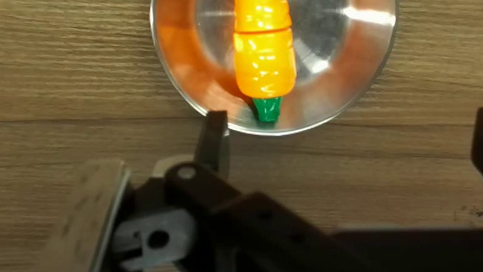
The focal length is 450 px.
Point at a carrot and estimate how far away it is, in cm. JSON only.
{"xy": [264, 9], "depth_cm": 24.2}
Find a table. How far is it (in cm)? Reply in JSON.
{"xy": [12, 40], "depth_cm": 26.1}
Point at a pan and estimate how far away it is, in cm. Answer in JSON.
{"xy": [370, 58], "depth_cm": 27.8}
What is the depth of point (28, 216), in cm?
29.4
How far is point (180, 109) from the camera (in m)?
0.29
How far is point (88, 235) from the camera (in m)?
0.09
